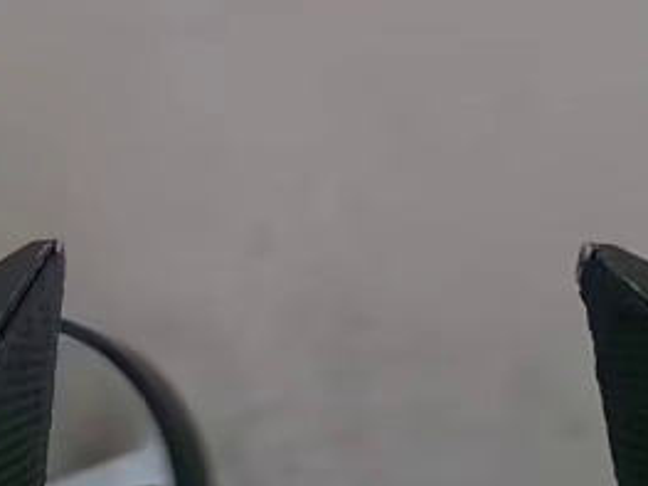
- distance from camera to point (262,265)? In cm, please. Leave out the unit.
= 21.6
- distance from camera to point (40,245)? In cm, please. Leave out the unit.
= 10.1
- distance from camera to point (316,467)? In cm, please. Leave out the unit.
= 19.1
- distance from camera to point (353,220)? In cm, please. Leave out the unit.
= 21.5
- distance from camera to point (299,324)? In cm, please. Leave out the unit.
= 20.7
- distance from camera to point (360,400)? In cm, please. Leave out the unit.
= 19.4
